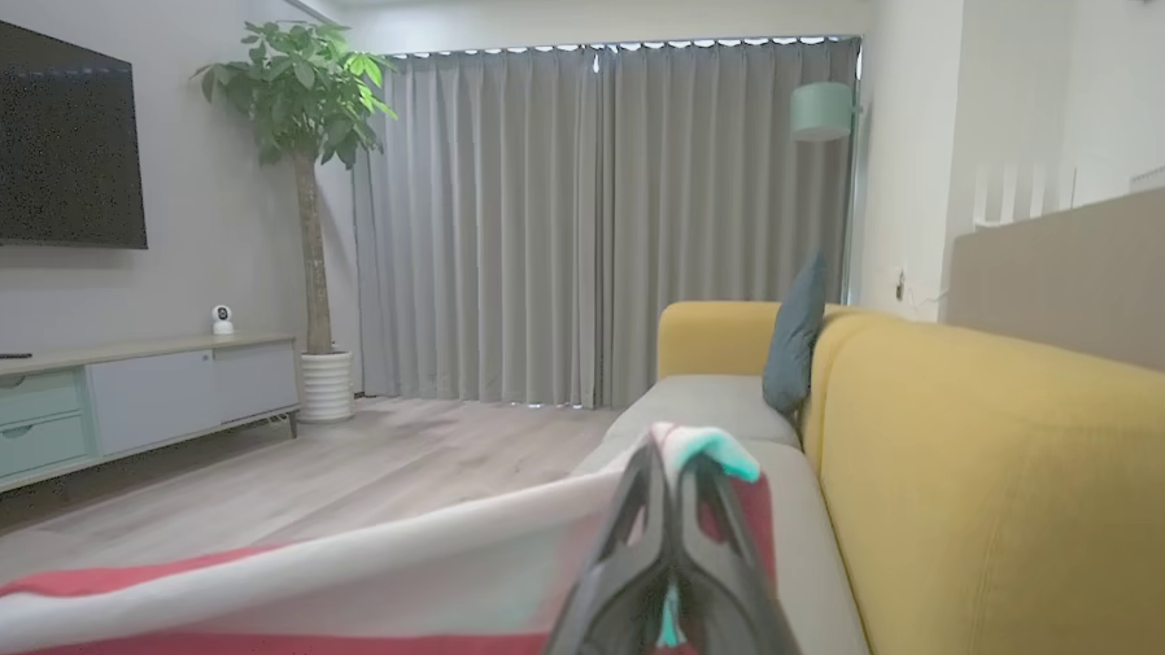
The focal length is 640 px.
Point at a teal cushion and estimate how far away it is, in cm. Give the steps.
Position in the image: (797, 332)
Endpoints: (780, 412), (809, 262)
Size in pixels = √((809 - 780)² + (412 - 262)²) = 153 px
True size ≈ 45.8 cm
Distance from the camera = focal length · true size / size in pixels = 640 · 45.8 / 153 = 191.6 cm
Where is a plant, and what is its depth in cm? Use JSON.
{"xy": [300, 86], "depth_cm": 293.4}
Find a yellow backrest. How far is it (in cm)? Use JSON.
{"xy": [1090, 527], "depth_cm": 48.3}
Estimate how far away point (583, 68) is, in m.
3.568
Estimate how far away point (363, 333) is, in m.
4.059
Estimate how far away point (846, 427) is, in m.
1.203
